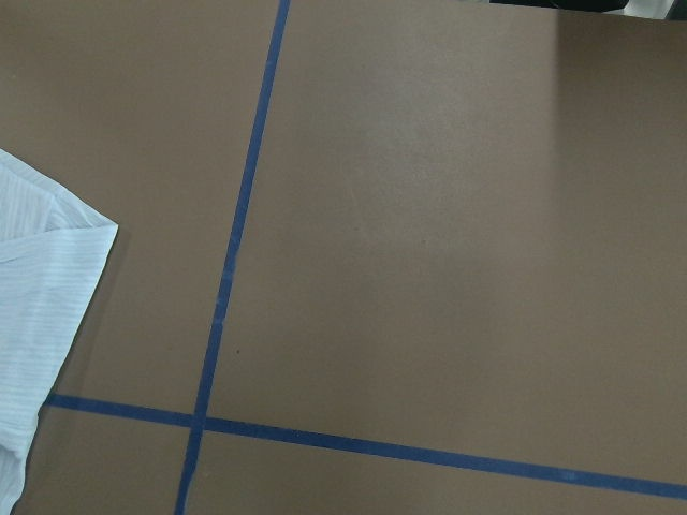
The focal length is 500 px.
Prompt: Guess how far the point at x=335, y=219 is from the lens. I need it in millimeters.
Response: It's about 419mm away.

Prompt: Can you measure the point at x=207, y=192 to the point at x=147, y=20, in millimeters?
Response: About 188mm.

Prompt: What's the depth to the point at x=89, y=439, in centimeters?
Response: It's about 38.5cm away.

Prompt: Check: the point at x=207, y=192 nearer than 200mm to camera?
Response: No.

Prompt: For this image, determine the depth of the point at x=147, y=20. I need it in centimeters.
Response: 47.2cm.

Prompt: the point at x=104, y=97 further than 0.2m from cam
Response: Yes.

